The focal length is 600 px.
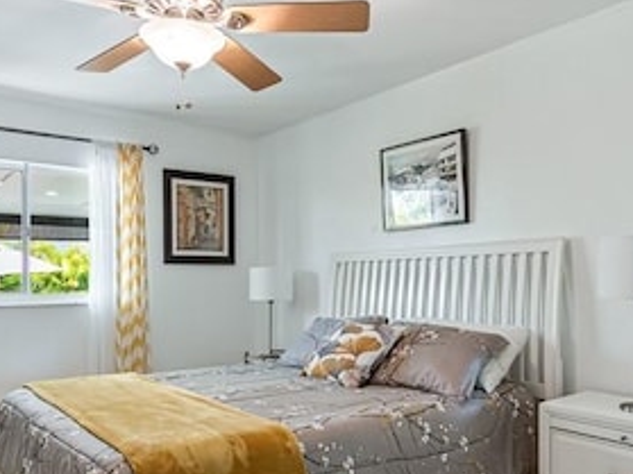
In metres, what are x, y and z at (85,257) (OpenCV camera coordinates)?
(-1.76, 0.17, 4.45)

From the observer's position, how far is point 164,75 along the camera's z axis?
12.5ft

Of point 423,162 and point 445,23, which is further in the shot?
point 423,162

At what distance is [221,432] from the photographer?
1917 mm

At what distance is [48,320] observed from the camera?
420 cm

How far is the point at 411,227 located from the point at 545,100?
1140mm

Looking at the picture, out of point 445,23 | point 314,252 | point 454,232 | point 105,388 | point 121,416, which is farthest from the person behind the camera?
point 314,252

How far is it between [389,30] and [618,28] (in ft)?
3.58

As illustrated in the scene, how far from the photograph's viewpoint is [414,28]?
10.5 ft

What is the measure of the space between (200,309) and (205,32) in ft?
10.3

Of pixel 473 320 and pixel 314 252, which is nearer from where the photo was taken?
pixel 473 320

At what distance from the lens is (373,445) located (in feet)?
7.27

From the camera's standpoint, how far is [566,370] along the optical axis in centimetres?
307

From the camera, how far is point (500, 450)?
2678mm

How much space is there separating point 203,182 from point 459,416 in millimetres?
3172

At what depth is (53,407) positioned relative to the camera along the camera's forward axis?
2.36 meters

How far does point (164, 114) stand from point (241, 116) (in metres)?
0.60

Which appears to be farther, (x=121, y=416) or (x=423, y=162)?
(x=423, y=162)

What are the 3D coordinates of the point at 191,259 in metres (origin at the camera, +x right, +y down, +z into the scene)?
(-1.05, 0.21, 4.92)

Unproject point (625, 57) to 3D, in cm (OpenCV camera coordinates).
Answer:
(146, -84, 297)

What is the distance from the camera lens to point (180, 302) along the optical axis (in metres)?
4.83

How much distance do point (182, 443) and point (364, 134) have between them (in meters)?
3.06

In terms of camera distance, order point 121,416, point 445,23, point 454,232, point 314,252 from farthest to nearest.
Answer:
point 314,252 → point 454,232 → point 445,23 → point 121,416
